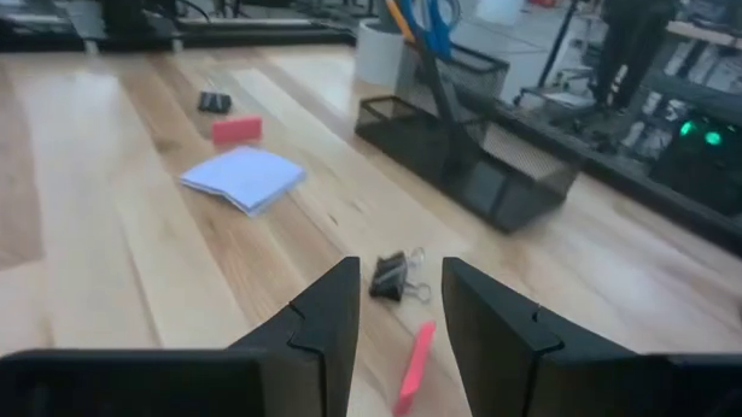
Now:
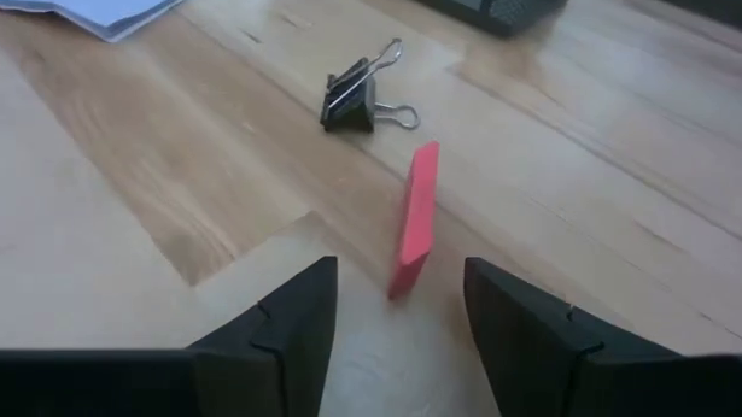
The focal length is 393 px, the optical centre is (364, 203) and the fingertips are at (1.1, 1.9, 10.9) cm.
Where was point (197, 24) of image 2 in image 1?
[300, 206]
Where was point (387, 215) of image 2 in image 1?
[400, 360]
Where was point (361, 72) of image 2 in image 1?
[398, 263]
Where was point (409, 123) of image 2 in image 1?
[425, 297]
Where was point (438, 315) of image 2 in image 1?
out of view
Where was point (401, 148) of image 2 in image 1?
[416, 315]
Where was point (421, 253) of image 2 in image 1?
[413, 390]
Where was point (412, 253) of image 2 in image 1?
[408, 388]
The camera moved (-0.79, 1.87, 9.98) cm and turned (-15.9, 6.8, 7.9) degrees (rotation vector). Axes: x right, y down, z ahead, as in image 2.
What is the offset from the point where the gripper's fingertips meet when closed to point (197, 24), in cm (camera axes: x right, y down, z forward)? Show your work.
Same point in image 1: (300, 206)
Lens distortion: small
Corrected for the turn = (300, 206) rotated by (15.9, -6.8, -7.9) degrees = (241, 106)
Disparity in y = 106 - 24 = 82 px
Pixels from centre = 106 - 203 = -97 px
Depth = (focal length * move down - pixels from centre * move ahead) / disparity = (393 * 1.87 - (-97) * 9.98) / 82 = (734.91 - (-968.06)) / 82 = 1702.97 / 82 = 20.8 cm
Right of the camera = (x - centre x) * depth / focal length = (197 - 364) * 20.8 / 393 = -8.8 cm
Down from the camera = (y - centre y) * depth / focal length = (24 - 203) * 20.8 / 393 = -9.5 cm
From the fingertips = (right, down, depth) - fingertips = (-8.8, -9.5, 20.8) - (1.1, 1.9, 10.9) = (-9.9, -11.4, 9.9) cm
Would the fingertips close on that exact spot? no
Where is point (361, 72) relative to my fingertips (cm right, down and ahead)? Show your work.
Same point in image 1: (398, 263)
Lens distortion: small
Corrected for the turn = (398, 263) rotated by (15.9, -6.8, -7.9) degrees = (351, 151)
Disparity in y = 151 - 72 = 79 px
Pixels from centre = 151 - 203 = -52 px
Depth = (focal length * move down - pixels from centre * move ahead) / disparity = (393 * 1.87 - (-52) * 9.98) / 79 = (734.91 - (-518.96)) / 79 = 1253.87 / 79 = 15.9 cm
Right of the camera = (x - centre x) * depth / focal length = (361 - 364) * 15.9 / 393 = -0.1 cm
Down from the camera = (y - centre y) * depth / focal length = (72 - 203) * 15.9 / 393 = -5.3 cm
From the fingertips = (right, down, depth) - fingertips = (-0.1, -5.3, 15.9) - (1.1, 1.9, 10.9) = (-1.2, -7.2, 5.0) cm
Would the fingertips close on that exact spot? no
